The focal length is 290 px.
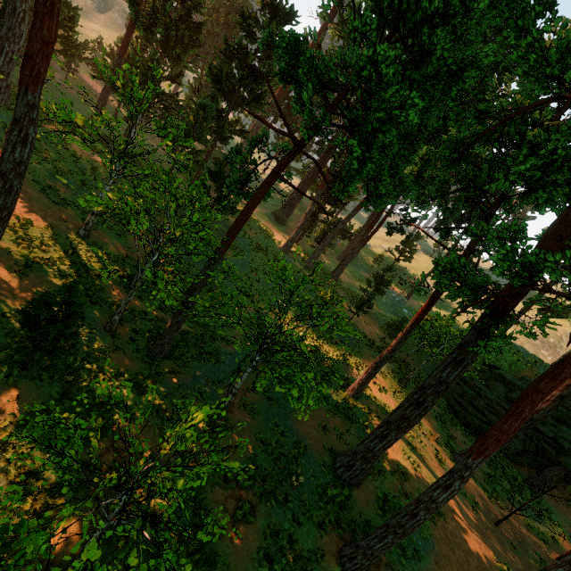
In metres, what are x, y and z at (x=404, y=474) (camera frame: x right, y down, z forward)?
(5.94, 9.41, 14.24)

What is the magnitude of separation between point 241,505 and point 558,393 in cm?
1896

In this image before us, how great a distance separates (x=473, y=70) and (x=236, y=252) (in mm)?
21290

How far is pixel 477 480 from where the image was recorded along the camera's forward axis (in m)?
19.3

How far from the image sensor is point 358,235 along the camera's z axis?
152 ft

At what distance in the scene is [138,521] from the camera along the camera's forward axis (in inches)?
205

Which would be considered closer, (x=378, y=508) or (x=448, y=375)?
(x=448, y=375)

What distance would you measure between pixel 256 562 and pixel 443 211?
1799 centimetres

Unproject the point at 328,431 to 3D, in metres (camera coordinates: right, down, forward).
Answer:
(2.19, 7.38, 14.45)

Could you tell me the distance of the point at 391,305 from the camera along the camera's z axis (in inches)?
1598

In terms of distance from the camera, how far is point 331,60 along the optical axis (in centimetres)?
1207

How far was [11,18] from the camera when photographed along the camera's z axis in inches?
703

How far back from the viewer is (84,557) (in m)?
3.57

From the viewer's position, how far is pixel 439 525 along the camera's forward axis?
13.1m

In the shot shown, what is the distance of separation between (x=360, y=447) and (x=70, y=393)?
1131 centimetres

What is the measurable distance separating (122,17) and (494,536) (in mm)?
103608

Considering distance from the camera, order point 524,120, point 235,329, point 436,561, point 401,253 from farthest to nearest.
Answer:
point 401,253 → point 235,329 → point 524,120 → point 436,561

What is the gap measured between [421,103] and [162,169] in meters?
12.9

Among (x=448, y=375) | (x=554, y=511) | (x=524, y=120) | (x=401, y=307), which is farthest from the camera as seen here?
(x=401, y=307)

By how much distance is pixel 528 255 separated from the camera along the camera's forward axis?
794 centimetres

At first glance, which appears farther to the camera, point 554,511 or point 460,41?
point 554,511

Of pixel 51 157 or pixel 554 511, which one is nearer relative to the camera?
pixel 51 157

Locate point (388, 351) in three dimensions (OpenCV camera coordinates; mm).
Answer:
(6068, 3914, 16812)
